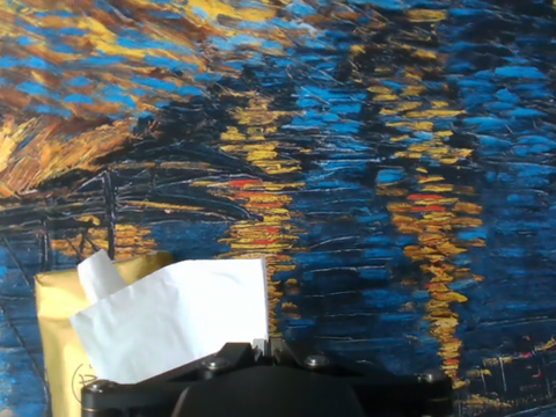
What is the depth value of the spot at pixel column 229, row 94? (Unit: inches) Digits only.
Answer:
17
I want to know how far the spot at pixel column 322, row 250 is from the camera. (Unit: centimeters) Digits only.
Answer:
42
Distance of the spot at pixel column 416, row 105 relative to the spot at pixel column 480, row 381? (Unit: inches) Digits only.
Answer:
9
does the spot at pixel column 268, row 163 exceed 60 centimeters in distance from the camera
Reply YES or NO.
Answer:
NO
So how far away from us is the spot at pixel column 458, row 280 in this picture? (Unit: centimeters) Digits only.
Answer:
41
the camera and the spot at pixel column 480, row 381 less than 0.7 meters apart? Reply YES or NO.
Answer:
YES
